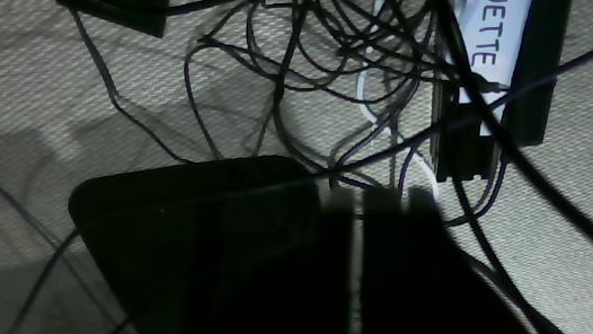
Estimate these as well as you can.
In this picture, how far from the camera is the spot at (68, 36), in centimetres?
64.4 centimetres.
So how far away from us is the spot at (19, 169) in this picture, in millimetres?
736 millimetres.
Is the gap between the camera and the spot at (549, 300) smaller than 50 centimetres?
No.
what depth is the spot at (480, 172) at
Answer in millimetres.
693 millimetres.
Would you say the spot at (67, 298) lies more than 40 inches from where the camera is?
No.
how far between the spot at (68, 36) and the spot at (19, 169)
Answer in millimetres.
181 millimetres.
